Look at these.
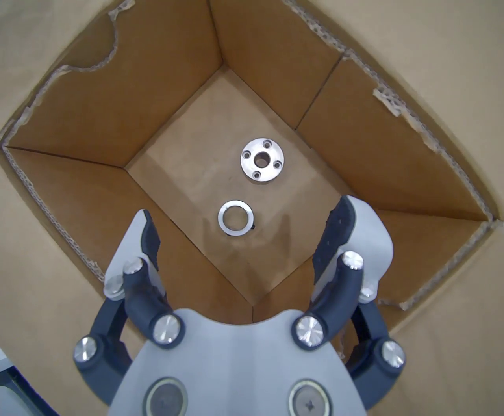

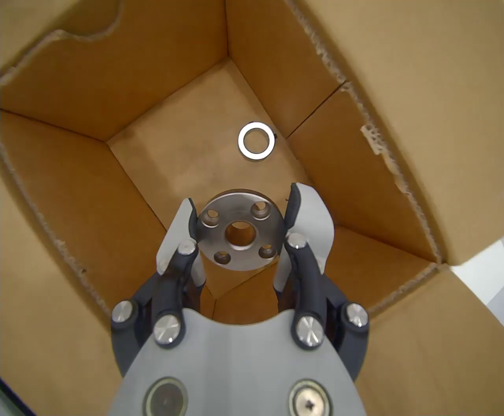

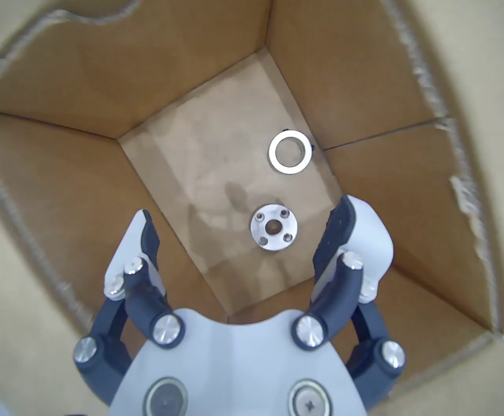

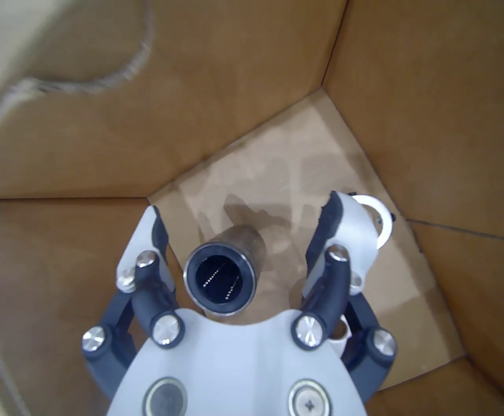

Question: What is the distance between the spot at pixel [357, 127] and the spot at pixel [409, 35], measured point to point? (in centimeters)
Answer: 8.4

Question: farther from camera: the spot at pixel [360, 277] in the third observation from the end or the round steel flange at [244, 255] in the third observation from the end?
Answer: spot at pixel [360, 277] in the third observation from the end

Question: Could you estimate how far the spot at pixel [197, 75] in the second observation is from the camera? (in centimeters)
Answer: 25.7

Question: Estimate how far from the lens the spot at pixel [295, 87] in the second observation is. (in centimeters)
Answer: 16.5

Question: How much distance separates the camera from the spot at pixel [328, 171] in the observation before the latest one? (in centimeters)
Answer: 23.7

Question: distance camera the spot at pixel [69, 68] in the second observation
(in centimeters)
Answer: 14.3

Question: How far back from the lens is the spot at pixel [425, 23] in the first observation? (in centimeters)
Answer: 9.7

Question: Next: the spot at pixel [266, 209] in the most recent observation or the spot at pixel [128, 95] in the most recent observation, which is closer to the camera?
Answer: spot at pixel [128, 95] in the most recent observation

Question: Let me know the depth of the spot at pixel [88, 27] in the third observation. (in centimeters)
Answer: 9.6

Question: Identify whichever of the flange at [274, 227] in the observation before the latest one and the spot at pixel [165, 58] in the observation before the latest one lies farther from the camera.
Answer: flange at [274, 227] in the observation before the latest one

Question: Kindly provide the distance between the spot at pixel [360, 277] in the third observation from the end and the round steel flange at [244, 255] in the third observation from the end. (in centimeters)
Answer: 12.6

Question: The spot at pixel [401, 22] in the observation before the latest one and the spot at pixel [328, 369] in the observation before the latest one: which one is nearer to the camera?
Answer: spot at pixel [328, 369] in the observation before the latest one

